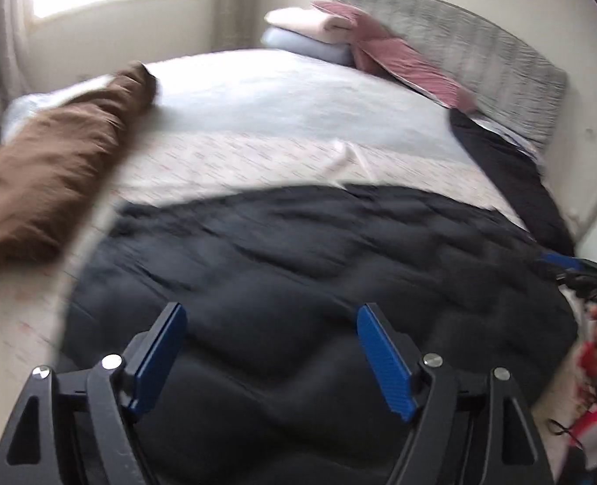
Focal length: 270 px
Prompt: How far back from the lens is the spot at pixel (257, 56) (metres)?
Response: It's roughly 1.069 m from the lens.

Prompt: From this vantage point, how far off is the brown folded garment at pixel (57, 168) (metres)?
Response: Close to 0.233 m.

Prompt: Determine the distance from the dark quilted puffer garment at pixel (303, 276) to the spot at pixel (347, 45). Measure in metres.
Response: About 1.493 m.

Prompt: Along the optical axis, what's the offset from the spot at pixel (277, 339) to the spot at pixel (347, 45) (metres)?
Response: Roughly 1.025 m farther from the camera.

Prompt: the spot at pixel (482, 360) further from lens than the spot at pixel (380, 53)
True or false?
Response: false

Prompt: From the camera, how far is the dark quilted puffer garment at pixel (303, 276) (metres)?
Response: Its depth is about 0.171 m.

Prompt: Range to the spot at pixel (307, 50) (metres)?
Response: Approximately 1.247 m.

Prompt: Compute the depth of the spot at pixel (473, 68) in camera coordinates. Measure in metres.
Response: The spot at pixel (473, 68) sits about 1.044 m away.

